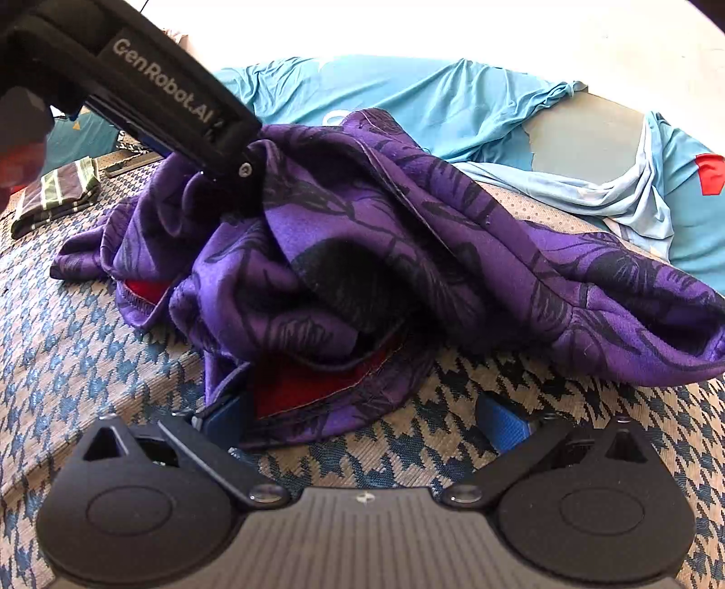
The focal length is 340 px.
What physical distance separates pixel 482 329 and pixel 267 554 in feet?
0.358

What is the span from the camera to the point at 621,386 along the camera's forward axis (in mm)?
150

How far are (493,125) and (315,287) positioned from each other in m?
0.324

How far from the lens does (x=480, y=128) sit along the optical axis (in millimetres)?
326

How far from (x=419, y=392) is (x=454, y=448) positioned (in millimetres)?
33

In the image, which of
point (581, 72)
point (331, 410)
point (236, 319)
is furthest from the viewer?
point (581, 72)

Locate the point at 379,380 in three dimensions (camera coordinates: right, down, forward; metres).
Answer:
(0.006, 0.027, 0.139)

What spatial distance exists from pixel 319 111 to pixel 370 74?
99 mm

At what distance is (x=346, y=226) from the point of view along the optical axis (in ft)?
0.341

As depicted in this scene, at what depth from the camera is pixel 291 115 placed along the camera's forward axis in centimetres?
46.4

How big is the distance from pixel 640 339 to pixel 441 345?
0.333 feet

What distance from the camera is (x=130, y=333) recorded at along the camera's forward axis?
0.600 feet

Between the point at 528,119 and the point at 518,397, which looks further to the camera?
the point at 528,119

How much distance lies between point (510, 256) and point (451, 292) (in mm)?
25

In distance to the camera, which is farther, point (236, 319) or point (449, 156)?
point (449, 156)

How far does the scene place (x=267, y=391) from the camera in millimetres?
126

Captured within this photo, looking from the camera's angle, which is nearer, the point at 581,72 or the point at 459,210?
the point at 459,210

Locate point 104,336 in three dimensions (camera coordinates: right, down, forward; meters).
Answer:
(-0.174, 0.014, 0.177)

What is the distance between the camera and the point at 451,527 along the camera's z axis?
4.7 centimetres

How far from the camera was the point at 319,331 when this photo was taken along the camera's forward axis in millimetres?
108

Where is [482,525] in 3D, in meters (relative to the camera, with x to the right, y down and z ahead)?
(0.020, 0.036, 0.047)

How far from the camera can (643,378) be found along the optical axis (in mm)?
91

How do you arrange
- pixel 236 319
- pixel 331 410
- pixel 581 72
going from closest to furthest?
1. pixel 236 319
2. pixel 331 410
3. pixel 581 72
